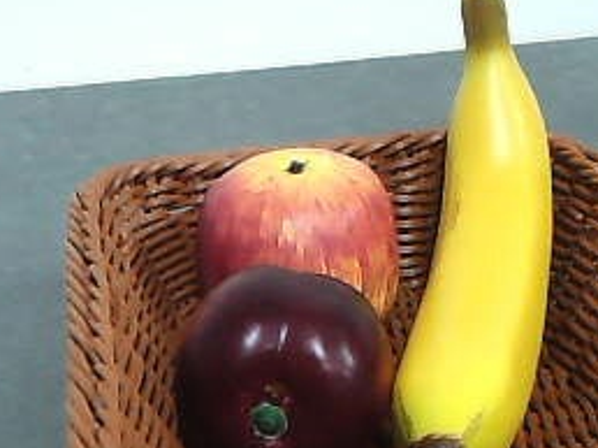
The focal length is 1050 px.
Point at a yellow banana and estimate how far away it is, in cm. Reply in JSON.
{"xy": [467, 372], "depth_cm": 29.7}
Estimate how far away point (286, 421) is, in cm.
29.2
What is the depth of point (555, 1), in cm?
72.1
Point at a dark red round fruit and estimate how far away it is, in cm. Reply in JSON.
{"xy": [286, 365], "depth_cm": 28.8}
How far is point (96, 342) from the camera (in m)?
0.295
